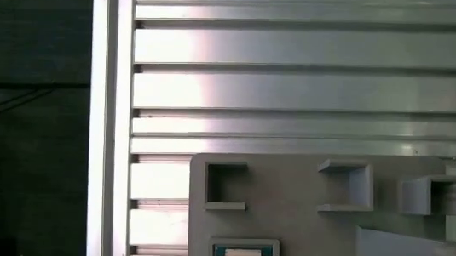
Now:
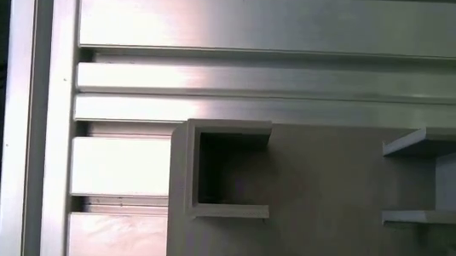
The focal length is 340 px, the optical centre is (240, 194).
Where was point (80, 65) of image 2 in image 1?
[134, 119]
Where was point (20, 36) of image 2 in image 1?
[97, 103]
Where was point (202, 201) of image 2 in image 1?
[209, 200]
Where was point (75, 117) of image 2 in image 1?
[131, 152]
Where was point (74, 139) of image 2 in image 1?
[131, 165]
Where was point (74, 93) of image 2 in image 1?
[130, 137]
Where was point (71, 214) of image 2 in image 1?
[131, 211]
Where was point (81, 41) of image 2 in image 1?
[134, 104]
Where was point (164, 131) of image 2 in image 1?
[186, 158]
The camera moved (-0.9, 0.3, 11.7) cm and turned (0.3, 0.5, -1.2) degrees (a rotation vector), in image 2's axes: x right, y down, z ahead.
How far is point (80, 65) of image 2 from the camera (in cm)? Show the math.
Match in image 1: (134, 119)
Lens distortion: small
With the camera's turn undone = (134, 119) rotated by (-0.3, -0.5, 1.2) degrees = (132, 118)
Disparity in y = 118 - 65 = 53 px
Pixels from centre = 118 - 194 = -76 px
Depth = (focal length * move down - pixels from centre * move ahead) / disparity = (340 * 0.3 - (-76) * 11.7) / 53 = (102 - (-889.2)) / 53 = 991.2 / 53 = 18.7 cm
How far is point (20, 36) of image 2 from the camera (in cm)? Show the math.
Match in image 1: (97, 103)
Lens distortion: small
With the camera's turn undone = (97, 103) rotated by (-0.3, -0.5, 1.2) degrees = (96, 102)
Disparity in x = 96 - 20 = 76 px
Pixels from centre = 96 - 240 = -144 px
Depth = (focal length * move right - pixels from centre * move ahead) / disparity = (340 * (-0.9) - (-144) * 11.7) / 76 = (-306 - (-1684.8)) / 76 = 1378.8 / 76 = 18.1 cm
